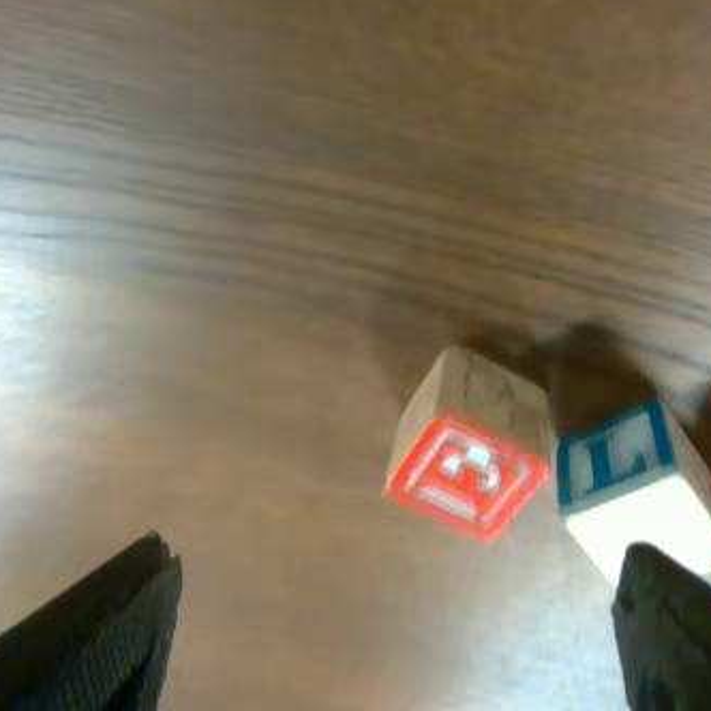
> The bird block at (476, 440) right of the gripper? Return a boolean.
True
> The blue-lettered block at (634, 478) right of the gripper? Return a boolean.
True
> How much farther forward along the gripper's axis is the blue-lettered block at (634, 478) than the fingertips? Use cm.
6.0
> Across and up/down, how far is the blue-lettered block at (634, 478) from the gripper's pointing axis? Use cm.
5.6 to the right and 2.8 down
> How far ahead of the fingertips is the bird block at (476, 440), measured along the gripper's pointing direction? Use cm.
6.1
